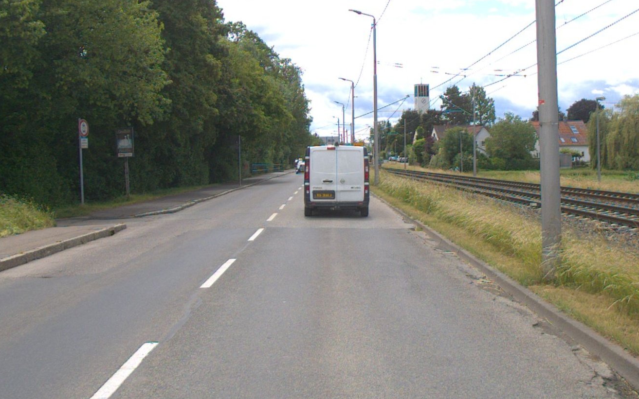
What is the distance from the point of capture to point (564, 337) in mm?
7107

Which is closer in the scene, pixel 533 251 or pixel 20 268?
pixel 533 251

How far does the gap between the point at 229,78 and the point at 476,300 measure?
41225 mm

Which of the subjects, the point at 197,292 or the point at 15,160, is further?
the point at 15,160

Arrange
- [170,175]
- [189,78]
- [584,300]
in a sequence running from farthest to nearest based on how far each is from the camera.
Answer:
[170,175], [189,78], [584,300]

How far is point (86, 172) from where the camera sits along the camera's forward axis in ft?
113

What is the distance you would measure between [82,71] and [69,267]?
1635cm

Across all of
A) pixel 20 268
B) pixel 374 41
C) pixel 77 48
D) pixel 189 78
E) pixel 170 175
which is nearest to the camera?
pixel 20 268

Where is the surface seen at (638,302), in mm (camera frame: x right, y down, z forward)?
(2941, 903, 7207)

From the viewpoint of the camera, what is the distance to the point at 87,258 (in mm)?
14267

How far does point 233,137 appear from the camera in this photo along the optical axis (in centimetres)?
5296

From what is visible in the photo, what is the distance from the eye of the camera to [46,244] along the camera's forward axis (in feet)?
50.9

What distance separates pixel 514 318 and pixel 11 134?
24.3 meters

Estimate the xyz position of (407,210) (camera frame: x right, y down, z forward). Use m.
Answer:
(2.62, 0.31, 23.29)

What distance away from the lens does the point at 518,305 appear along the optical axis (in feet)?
28.4

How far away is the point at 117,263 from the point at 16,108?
60.3 feet

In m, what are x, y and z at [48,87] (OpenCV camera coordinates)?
(-9.37, -3.72, 27.40)

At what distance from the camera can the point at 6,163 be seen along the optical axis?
27989mm

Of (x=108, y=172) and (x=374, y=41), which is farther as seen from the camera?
(x=374, y=41)

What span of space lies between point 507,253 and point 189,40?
1064 inches

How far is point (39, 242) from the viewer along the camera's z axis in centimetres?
1592

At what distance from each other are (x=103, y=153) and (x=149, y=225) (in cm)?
1537

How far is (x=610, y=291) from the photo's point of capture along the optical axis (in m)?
8.35
